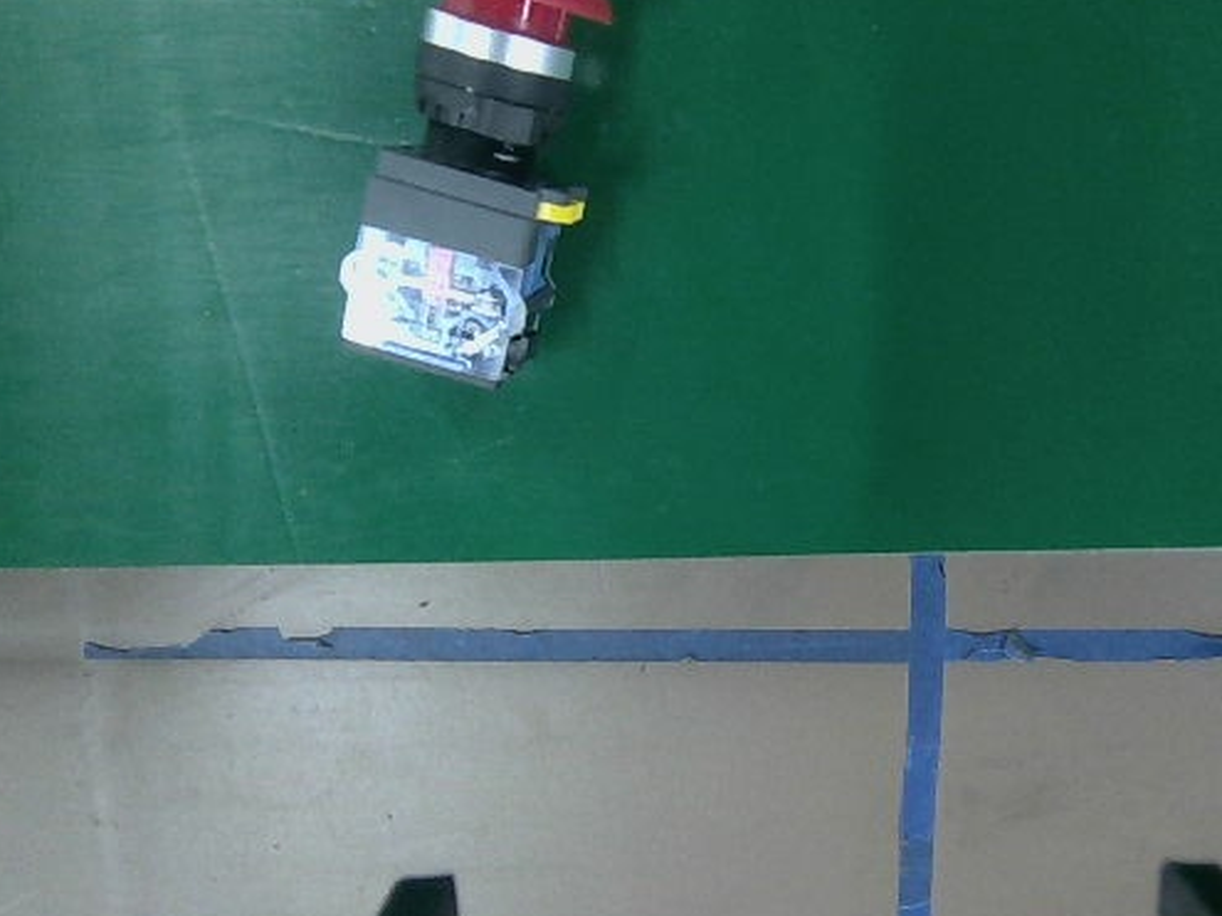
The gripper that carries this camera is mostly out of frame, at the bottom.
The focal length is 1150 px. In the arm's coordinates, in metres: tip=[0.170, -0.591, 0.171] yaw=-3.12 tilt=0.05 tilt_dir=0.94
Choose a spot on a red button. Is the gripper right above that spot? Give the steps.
Red button: pixel (470, 211)
Spot straight below the gripper: (776, 584)
Gap right in the image ≈ -0.058 m
Gap up in the image ≈ 0.100 m
Image right, in the arm's axes = (cos(yaw), sin(yaw)) = (cos(-3.12), sin(-3.12)) = (-1.000, -0.022)
Image up, in the arm's axes = (-sin(yaw), cos(yaw)) = (0.022, -1.000)
Move = gap right × image right + gap up × image up = -0.058 × (-1.000, -0.022) + 0.100 × (0.022, -1.000) = (0.060, -0.099) m
New position = tip + move = (0.170, -0.591) + (0.060, -0.099) = (0.230, -0.690) m
Distance to move = √(0.060² + (-0.099)²) = 0.116 m
Lined up (within 0.02 m)? 0.116 ≥ 0.02, so no
